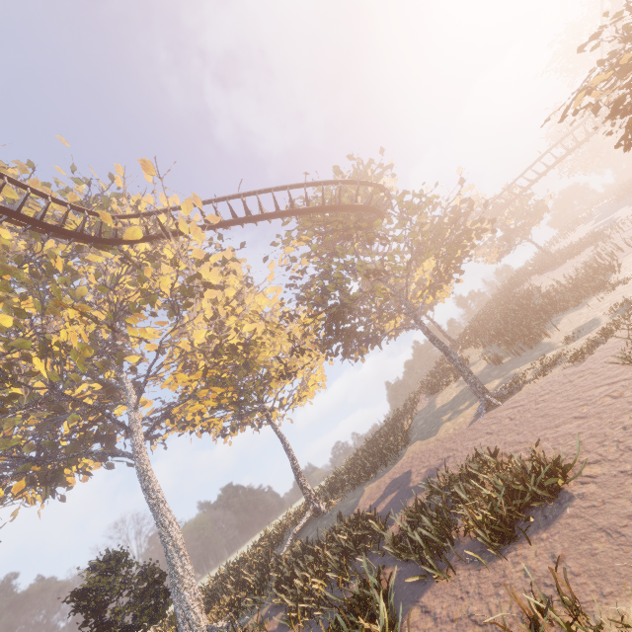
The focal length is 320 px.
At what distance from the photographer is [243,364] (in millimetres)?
23250

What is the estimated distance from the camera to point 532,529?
7746 millimetres

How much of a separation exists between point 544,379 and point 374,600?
13.5 metres

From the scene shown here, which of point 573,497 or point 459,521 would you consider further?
point 459,521

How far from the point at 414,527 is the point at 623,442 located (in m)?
7.03

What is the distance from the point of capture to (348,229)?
22.2m

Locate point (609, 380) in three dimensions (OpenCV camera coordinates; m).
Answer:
(10.88, 2.40, 11.70)

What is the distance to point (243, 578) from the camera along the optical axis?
20219 mm

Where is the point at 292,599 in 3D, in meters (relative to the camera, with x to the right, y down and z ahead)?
(-1.03, 12.58, 14.00)

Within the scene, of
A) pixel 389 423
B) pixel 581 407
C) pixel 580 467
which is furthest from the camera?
pixel 389 423

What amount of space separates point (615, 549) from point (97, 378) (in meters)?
26.7

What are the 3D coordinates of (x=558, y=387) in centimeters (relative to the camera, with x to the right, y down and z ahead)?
(1102, 326, 1437)

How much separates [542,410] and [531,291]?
22874 millimetres

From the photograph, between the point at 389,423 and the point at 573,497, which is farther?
the point at 389,423

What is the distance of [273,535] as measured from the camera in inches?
950

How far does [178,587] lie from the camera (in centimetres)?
1602

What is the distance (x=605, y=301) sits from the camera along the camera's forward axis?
1977cm

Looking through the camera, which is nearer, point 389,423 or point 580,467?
point 580,467

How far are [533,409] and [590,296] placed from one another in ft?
44.4

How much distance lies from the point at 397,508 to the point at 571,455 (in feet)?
28.0

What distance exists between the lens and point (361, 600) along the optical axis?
355 inches

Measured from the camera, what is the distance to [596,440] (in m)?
9.05

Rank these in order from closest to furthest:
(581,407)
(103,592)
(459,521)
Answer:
(459,521) < (581,407) < (103,592)
